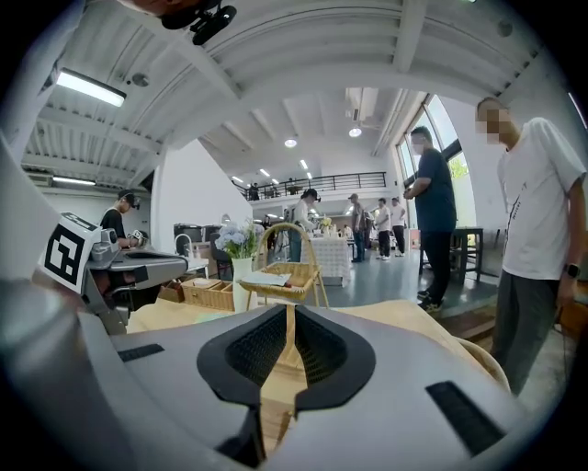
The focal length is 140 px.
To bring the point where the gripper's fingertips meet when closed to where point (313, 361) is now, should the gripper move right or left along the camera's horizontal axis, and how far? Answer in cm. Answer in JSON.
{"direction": "right", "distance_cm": 2.2}

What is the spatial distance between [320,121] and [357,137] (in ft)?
5.716

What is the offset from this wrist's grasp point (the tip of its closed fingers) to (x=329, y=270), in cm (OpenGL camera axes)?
(50.7, -40.8, -172.6)

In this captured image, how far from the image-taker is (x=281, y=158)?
17.233 ft

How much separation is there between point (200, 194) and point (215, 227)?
83.4cm

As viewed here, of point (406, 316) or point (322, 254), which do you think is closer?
point (406, 316)

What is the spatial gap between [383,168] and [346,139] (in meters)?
1.887

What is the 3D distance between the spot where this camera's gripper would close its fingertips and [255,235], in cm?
39.4

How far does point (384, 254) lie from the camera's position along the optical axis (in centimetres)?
317.3

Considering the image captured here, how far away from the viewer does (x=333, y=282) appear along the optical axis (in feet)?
6.341

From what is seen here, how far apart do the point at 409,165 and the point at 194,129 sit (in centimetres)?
573.3

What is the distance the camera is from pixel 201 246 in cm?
226.6

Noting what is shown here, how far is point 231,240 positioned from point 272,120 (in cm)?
503.6

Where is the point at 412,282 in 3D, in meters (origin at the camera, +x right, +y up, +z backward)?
(1.755, -0.668, -1.602)

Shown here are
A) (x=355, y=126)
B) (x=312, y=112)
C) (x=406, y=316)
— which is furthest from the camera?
(x=355, y=126)

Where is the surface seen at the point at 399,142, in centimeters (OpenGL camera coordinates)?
(382.9, 341.6, -369.2)

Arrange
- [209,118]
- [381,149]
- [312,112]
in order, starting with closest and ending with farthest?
[209,118] < [312,112] < [381,149]

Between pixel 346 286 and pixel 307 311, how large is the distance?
6.552ft

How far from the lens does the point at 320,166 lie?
530.5 cm

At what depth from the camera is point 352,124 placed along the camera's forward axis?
3.804 metres

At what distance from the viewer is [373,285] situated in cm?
173.8

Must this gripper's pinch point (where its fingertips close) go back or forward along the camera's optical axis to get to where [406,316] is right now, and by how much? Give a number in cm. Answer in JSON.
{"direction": "forward", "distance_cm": 27.3}

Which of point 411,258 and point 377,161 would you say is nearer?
point 411,258

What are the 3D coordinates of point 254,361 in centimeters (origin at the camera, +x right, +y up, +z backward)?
(-2.3, -7.4, -6.5)

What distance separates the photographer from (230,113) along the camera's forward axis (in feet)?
4.232

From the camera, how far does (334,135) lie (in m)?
4.569

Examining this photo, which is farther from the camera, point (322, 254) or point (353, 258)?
point (353, 258)
